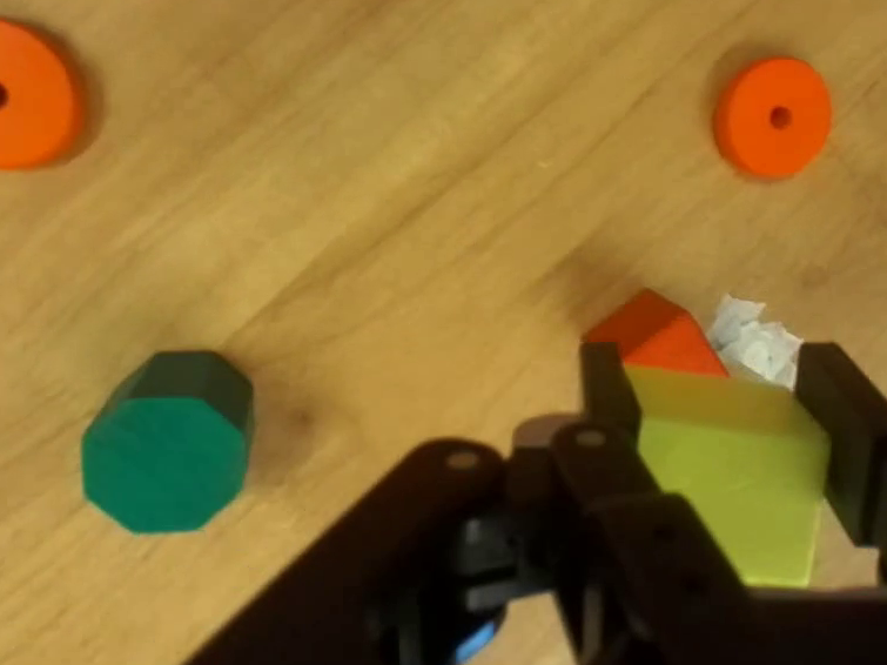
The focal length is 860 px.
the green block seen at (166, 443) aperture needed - 4 cm
